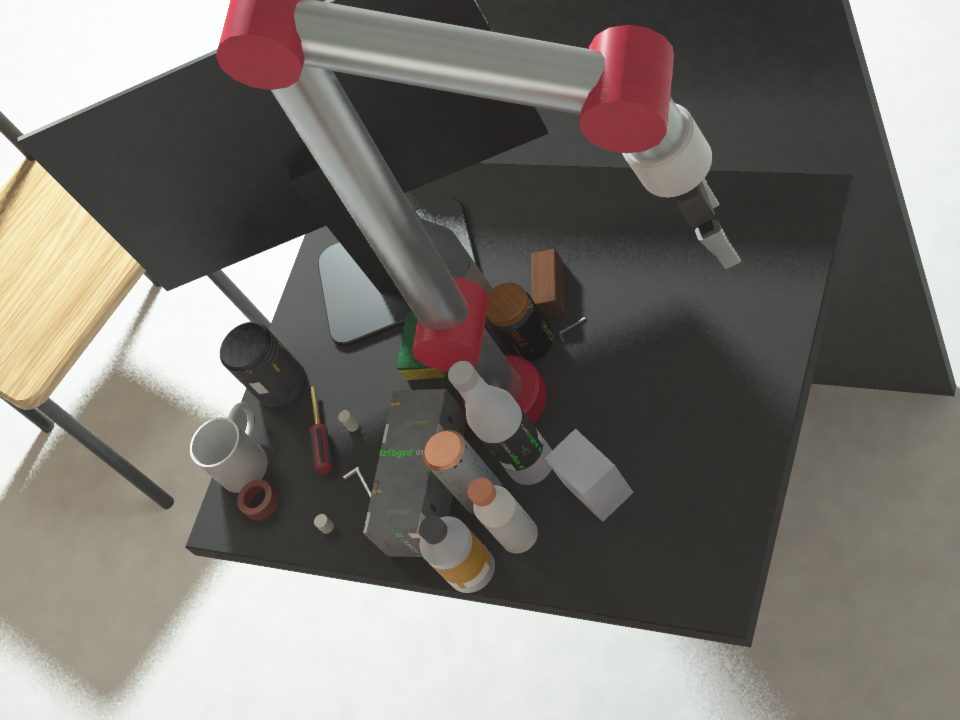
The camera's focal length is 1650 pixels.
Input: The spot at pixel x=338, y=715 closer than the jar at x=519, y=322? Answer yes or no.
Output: No.
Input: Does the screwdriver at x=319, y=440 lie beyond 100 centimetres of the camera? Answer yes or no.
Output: Yes.
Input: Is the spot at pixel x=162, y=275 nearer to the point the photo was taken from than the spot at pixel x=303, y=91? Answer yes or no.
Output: No.
